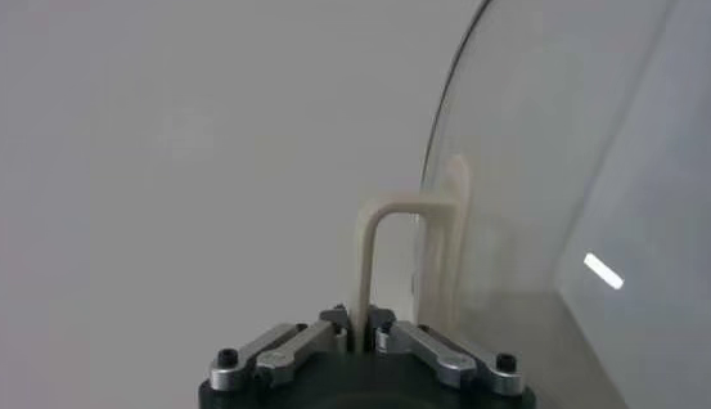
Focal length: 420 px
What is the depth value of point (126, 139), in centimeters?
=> 60.7 cm
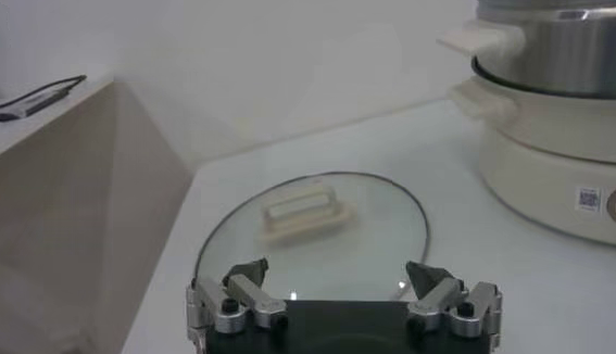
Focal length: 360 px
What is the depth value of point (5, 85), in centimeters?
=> 64.2 cm
